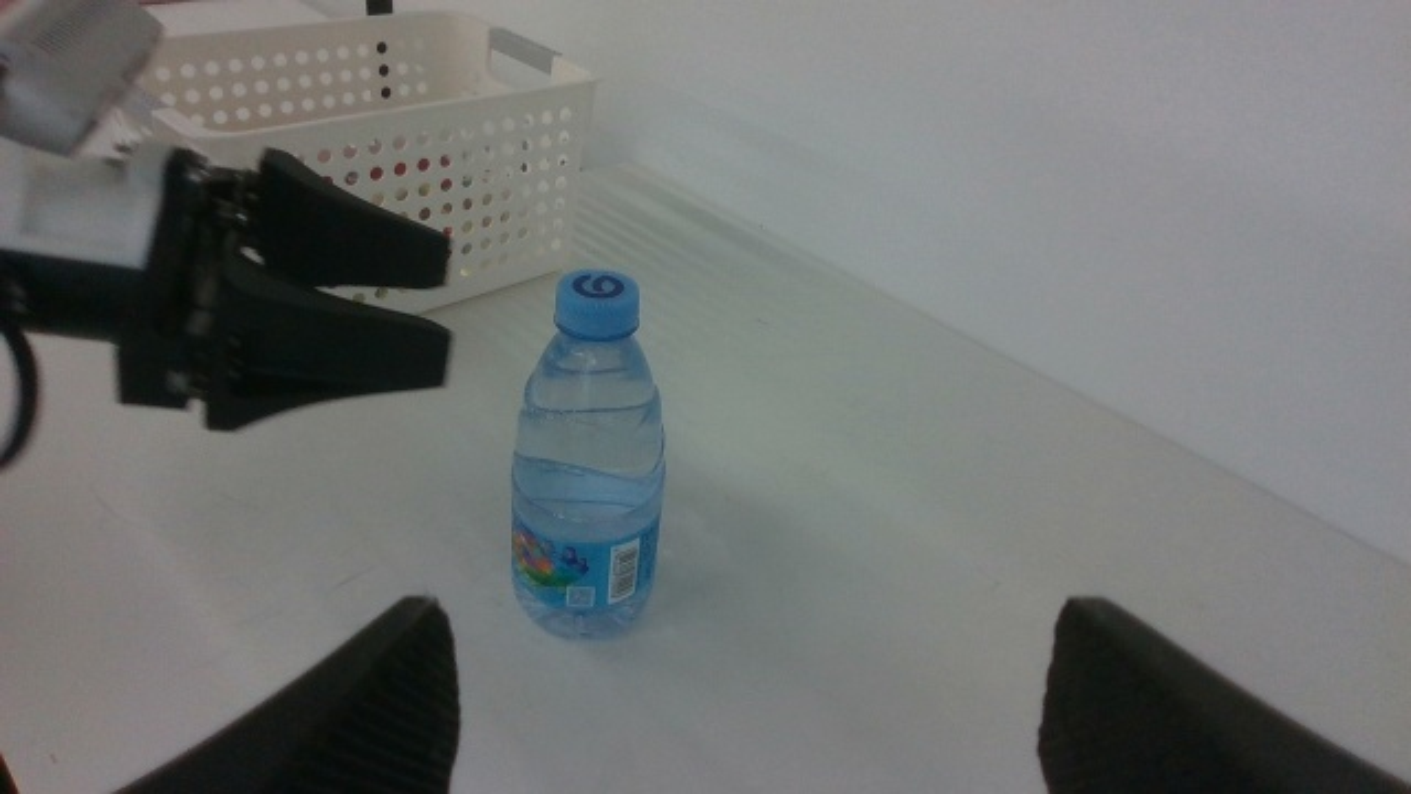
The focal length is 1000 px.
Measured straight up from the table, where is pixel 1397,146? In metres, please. Its height is 0.209 metres.
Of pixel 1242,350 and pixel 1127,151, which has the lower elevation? Pixel 1242,350 is lower.
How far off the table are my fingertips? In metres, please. I'd estimate 0.251 metres.
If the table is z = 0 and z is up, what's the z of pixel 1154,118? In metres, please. Its height is 0.183 metres.
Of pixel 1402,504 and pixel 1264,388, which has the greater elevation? Pixel 1264,388 is higher.
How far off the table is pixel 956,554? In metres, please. It's 0.000 metres up.
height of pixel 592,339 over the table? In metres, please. It's 0.153 metres up.
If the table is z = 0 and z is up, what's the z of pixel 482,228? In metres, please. It's 0.052 metres up.
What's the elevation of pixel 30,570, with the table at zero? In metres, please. It's 0.000 metres up.
